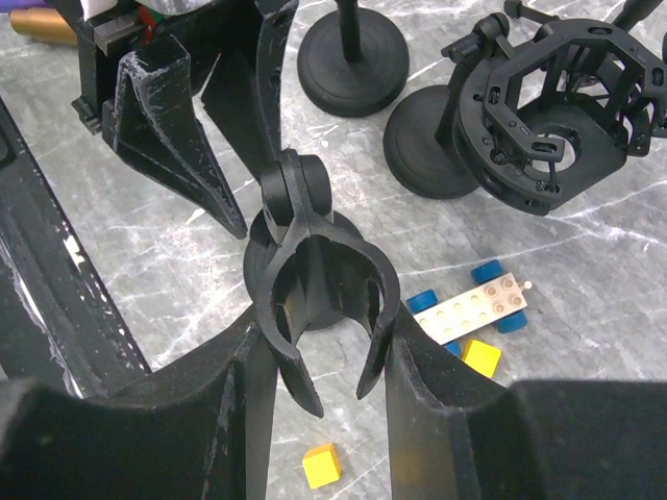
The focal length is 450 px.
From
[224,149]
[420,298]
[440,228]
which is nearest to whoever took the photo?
[420,298]

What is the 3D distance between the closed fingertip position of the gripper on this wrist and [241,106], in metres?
0.129

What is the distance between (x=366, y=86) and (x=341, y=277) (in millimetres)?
340

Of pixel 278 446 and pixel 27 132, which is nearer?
pixel 278 446

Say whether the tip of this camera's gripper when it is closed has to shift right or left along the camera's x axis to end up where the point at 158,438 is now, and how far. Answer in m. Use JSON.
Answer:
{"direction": "left", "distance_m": 0.020}

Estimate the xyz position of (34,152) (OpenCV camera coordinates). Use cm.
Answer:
(-30.5, -10.0, 47.1)

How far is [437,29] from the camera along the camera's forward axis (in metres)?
0.445

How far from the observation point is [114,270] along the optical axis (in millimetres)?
447

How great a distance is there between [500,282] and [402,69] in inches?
8.69

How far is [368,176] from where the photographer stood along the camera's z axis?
434 millimetres

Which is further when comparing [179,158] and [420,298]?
[420,298]

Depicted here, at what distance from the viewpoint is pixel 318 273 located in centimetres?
12.9

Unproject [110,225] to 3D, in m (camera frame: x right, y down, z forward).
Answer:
(-0.219, -0.024, 0.453)

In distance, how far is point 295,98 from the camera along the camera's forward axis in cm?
45.1

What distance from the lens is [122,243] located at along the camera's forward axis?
449mm

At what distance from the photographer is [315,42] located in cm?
44.0

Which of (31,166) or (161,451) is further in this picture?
(31,166)

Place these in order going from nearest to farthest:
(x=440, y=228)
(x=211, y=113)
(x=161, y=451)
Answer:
(x=161, y=451), (x=211, y=113), (x=440, y=228)

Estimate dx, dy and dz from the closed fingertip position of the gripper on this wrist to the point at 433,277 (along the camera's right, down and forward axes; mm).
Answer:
(92, 8, 267)

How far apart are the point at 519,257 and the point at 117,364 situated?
390 millimetres

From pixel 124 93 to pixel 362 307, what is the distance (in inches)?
4.92

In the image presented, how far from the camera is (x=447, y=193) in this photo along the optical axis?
412 mm

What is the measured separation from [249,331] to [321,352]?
1.046 ft

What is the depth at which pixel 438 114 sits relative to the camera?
0.417 metres

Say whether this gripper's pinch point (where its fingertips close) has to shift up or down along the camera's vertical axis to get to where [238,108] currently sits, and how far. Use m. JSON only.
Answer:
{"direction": "up", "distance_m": 0.090}

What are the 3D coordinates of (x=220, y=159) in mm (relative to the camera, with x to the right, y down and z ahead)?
(-111, -89, 450)

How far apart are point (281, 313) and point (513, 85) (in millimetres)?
178
